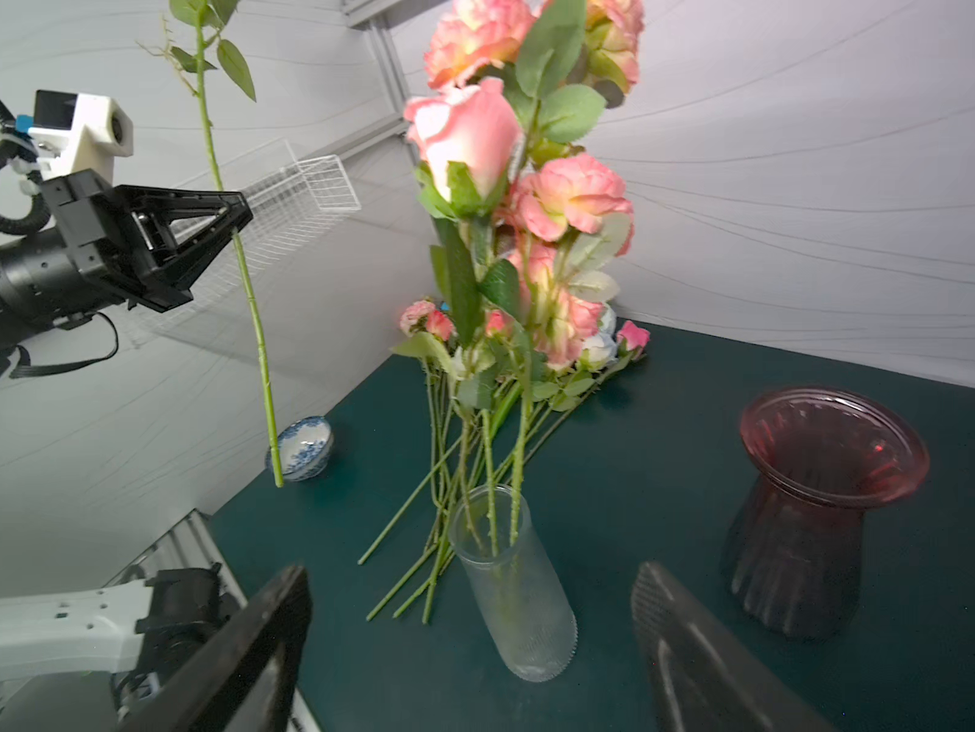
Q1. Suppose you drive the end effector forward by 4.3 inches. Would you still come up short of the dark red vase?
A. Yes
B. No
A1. A. Yes

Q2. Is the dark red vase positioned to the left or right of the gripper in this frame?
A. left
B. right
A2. B. right

